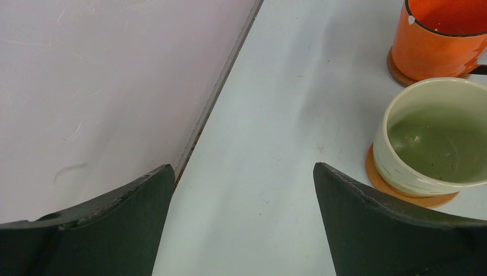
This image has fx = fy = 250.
the orange-brown coaster seen at (433, 202) side-to-side offset: Right 7.5 inches.
